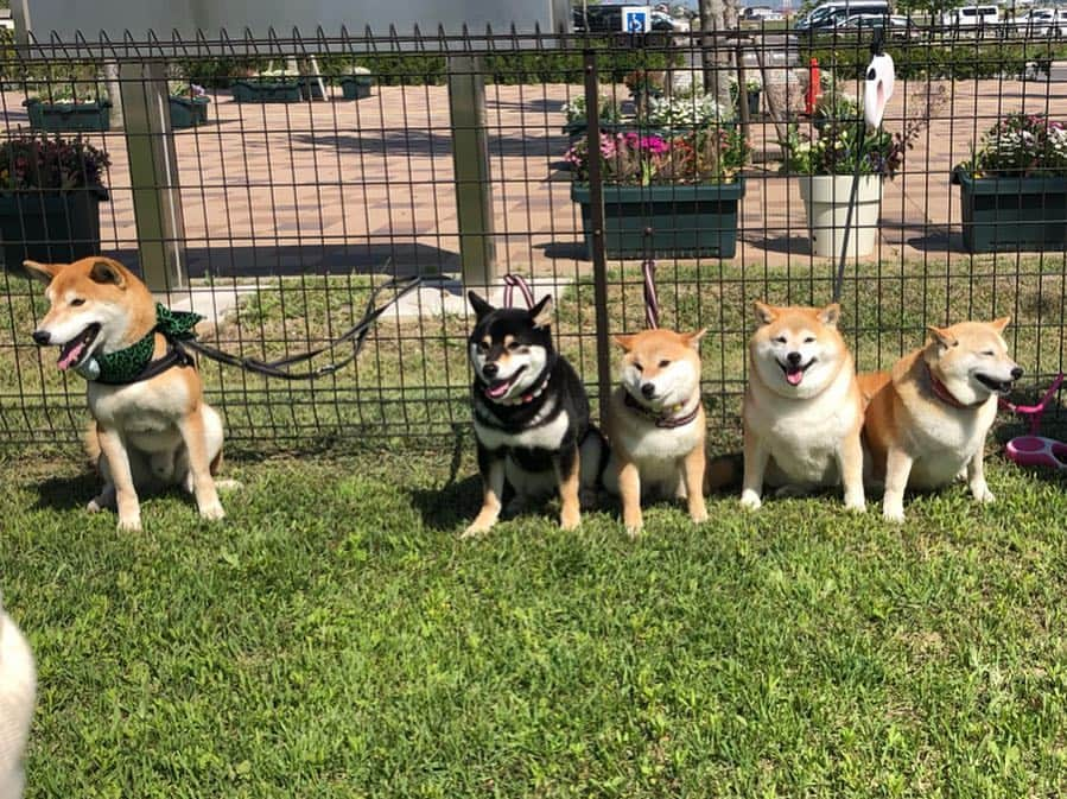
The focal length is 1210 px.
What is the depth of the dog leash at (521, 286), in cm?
511.3
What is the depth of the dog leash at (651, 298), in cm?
497.7
